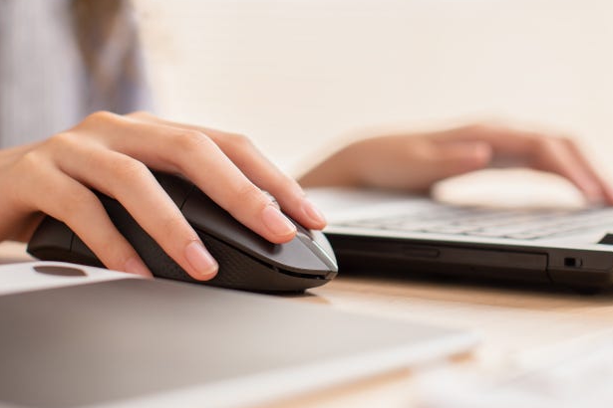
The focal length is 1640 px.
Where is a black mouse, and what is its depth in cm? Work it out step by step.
Position in the image: (216, 238)
Opposite edges: (40, 224), (336, 262)
Apparent span = √((336 - 40)² + (262 - 224)²) = 298 px
True span ≈ 10.3 cm
Depth = focal length · true span / apparent span = 1640 · 10.3 / 298 = 56.7 cm
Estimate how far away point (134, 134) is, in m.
0.590
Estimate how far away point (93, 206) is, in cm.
57.5
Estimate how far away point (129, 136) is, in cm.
59.1
